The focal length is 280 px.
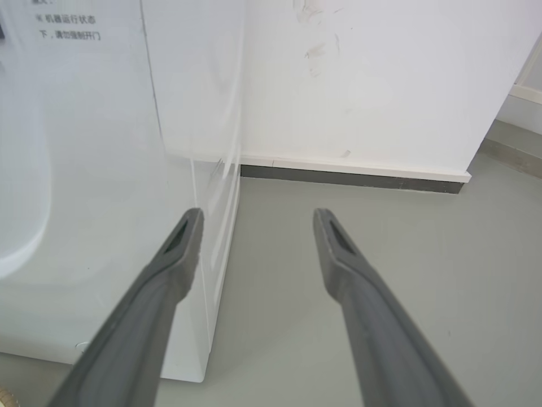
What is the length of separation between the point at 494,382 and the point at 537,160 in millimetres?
969

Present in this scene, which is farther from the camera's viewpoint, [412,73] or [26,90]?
[412,73]

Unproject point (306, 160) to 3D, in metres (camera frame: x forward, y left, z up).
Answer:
(0.841, -0.106, 0.130)

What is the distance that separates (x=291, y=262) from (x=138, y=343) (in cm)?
59.0

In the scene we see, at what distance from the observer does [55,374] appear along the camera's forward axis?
0.400 metres

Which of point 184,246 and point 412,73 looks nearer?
point 184,246

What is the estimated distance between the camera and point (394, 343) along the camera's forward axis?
0.064 metres

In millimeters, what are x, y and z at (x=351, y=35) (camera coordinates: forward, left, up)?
(647, -186, 390)

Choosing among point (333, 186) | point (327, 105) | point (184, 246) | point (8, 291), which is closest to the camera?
point (184, 246)

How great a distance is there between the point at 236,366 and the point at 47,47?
48.0cm

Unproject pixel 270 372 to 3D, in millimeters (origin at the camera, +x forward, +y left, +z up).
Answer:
(451, 1, -275)

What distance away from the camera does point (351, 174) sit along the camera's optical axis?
864mm

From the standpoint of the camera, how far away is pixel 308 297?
57.0 centimetres

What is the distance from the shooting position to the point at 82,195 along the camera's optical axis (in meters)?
0.180

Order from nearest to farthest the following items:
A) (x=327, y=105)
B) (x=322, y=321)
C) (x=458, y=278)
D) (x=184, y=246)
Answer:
(x=184, y=246), (x=322, y=321), (x=458, y=278), (x=327, y=105)

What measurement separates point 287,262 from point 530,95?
4.145 ft

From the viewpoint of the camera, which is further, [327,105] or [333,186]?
[333,186]

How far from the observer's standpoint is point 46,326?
31.3cm

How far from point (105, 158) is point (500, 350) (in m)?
0.692

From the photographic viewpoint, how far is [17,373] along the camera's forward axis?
395mm

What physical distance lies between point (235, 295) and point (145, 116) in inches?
18.64

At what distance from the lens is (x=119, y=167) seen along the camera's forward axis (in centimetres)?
16.6

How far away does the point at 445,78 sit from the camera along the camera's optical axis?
27.37 inches
